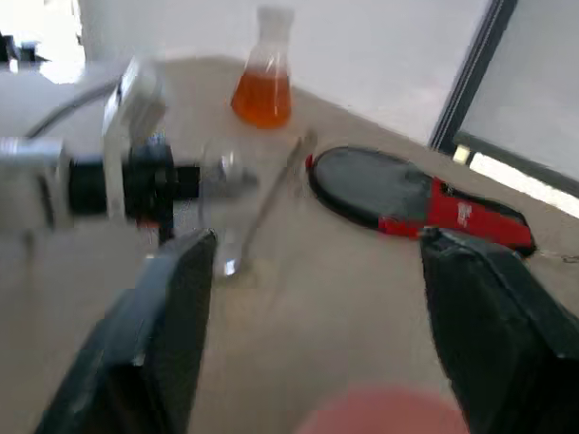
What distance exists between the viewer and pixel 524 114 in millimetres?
699

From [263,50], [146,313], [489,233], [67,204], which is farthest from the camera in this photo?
[263,50]

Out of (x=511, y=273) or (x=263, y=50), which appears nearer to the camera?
(x=511, y=273)

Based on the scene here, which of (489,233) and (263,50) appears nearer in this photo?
(489,233)

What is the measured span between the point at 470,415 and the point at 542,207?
0.575 m

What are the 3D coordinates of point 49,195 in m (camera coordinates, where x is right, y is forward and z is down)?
(-0.151, 0.231, -0.014)

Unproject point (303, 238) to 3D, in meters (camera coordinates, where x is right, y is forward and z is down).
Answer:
(0.015, 0.383, 0.022)

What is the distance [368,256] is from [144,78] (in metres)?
0.260

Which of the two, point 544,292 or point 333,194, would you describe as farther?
point 333,194

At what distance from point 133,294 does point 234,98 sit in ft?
1.813

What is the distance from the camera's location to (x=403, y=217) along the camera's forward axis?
42.8cm

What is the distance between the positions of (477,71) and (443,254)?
775 mm

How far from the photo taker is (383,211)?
1.411 feet

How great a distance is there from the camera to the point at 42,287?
0.273m

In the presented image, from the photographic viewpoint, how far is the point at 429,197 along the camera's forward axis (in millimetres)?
473

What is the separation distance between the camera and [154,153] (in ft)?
0.844

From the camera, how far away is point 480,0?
68.5 cm

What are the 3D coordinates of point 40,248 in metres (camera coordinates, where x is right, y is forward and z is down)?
(-0.204, 0.301, 0.026)

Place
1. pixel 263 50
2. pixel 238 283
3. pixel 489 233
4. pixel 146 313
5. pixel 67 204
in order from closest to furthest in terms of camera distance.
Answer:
pixel 146 313 < pixel 67 204 < pixel 238 283 < pixel 489 233 < pixel 263 50

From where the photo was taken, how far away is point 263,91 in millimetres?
550

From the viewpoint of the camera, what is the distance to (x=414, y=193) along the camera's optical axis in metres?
0.477

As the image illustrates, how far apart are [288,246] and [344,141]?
0.955 ft

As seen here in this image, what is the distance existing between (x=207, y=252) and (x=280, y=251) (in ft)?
0.876
